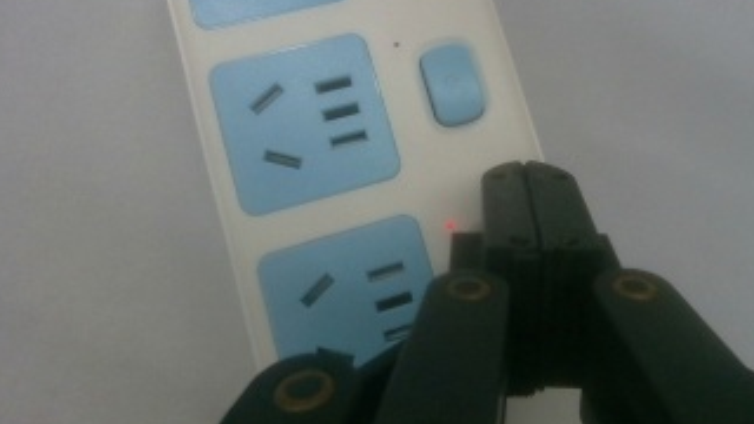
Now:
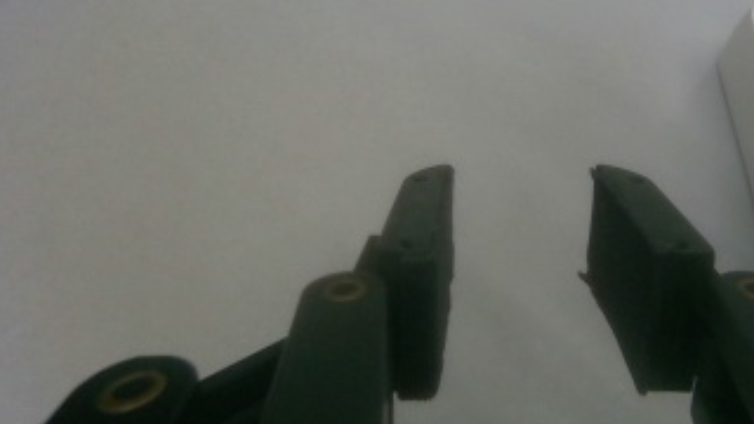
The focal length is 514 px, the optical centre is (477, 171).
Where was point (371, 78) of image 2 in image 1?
out of view
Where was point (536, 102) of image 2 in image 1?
out of view
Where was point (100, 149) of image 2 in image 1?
out of view
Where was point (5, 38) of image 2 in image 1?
out of view
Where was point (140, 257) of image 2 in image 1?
out of view
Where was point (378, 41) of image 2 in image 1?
out of view
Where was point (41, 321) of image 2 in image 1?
out of view
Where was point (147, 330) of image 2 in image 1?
out of view
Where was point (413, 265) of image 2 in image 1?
on the gripper
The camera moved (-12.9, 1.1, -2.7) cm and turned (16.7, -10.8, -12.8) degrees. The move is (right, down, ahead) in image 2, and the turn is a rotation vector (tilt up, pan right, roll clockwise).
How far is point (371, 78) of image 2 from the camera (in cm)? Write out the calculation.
Same point in image 1: out of view, so can't triangulate
Depth by eye ≈ 18.7 cm
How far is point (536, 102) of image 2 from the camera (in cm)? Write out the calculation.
Same point in image 1: out of view, so can't triangulate
Depth by eye ≈ 18.4 cm
